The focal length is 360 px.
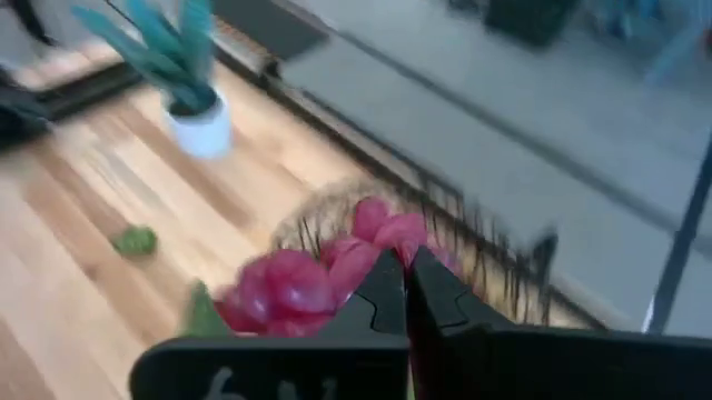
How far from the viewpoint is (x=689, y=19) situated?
2.08 meters

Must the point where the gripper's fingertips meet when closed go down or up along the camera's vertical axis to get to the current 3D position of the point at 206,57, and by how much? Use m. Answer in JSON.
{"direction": "up", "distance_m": 0.227}

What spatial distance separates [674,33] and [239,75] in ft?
8.88

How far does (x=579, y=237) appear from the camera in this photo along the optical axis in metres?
1.69

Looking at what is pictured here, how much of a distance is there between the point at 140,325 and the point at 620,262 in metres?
1.90

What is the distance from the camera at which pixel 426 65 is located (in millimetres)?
2353

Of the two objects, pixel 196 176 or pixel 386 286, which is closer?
pixel 386 286

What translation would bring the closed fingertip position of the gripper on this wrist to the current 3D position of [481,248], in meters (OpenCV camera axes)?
(0.172, 0.049, 0.436)

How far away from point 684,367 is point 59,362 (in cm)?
55.0

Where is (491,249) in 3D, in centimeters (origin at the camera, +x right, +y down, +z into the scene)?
(19.8, 6.9, 54.4)

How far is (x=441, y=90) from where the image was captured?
7.210 ft

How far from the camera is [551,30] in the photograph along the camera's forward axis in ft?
7.81

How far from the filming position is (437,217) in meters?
0.57

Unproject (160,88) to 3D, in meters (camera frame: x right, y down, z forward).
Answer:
(-0.271, -0.157, 0.483)

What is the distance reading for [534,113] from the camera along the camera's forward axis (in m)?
2.19

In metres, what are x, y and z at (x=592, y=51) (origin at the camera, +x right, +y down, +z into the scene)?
(1.747, -1.151, 2.684)

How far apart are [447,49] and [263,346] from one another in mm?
2757

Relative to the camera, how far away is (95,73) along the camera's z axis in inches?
26.34

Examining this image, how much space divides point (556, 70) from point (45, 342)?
116.00 inches

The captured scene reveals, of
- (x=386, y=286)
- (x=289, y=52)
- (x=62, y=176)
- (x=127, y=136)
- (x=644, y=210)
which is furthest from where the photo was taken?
(x=289, y=52)

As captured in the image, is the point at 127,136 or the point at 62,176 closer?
the point at 62,176

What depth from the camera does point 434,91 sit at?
219.0 centimetres

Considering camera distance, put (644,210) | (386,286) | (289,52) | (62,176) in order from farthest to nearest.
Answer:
(289,52) > (644,210) > (62,176) > (386,286)

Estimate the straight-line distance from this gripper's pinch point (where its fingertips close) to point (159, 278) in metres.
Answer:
0.47

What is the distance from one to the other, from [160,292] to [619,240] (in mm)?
1958

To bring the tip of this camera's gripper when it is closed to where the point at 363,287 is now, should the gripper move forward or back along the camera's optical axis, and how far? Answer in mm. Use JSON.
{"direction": "back", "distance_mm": 32}

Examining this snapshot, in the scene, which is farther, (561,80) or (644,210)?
(561,80)
